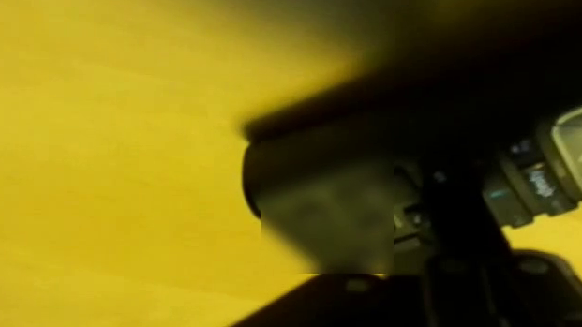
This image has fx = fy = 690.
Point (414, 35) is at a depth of 16.0 centimetres.
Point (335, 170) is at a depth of 16.5 centimetres.
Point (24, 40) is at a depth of 16.6 centimetres.
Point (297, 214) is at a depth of 17.5 centimetres.
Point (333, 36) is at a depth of 16.2 centimetres.
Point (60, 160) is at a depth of 20.2 centimetres.
